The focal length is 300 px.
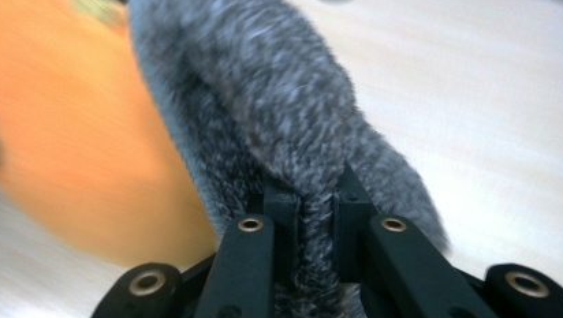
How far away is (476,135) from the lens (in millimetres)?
228

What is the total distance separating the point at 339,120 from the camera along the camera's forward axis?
8.4cm

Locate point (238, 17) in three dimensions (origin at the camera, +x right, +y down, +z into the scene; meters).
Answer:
(-0.012, -0.038, 0.080)

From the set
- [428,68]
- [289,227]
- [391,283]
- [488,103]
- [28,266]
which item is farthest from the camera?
[428,68]

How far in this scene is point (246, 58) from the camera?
7.9cm

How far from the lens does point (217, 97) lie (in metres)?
0.087

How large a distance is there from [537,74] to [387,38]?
0.442ft

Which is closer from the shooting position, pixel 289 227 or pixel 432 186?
pixel 289 227

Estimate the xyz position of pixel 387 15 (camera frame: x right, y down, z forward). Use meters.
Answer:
(0.110, -0.149, 0.307)

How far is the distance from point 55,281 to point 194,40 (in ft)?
0.564

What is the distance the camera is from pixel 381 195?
0.394ft

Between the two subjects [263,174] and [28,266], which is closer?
[263,174]

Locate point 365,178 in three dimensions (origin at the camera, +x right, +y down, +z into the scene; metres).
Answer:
(0.033, 0.008, 0.118)

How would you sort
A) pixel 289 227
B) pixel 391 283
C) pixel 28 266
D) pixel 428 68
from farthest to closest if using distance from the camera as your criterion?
pixel 428 68 > pixel 28 266 > pixel 289 227 > pixel 391 283

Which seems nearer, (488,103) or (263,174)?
(263,174)

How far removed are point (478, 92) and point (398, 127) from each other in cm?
8.7

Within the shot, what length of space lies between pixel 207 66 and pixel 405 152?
0.177 m

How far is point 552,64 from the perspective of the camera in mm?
272

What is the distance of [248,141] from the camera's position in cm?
8.5

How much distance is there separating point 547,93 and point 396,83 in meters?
0.127

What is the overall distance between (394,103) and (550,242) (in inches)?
5.38

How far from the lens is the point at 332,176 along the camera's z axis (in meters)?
0.082

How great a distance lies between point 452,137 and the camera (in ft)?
0.744
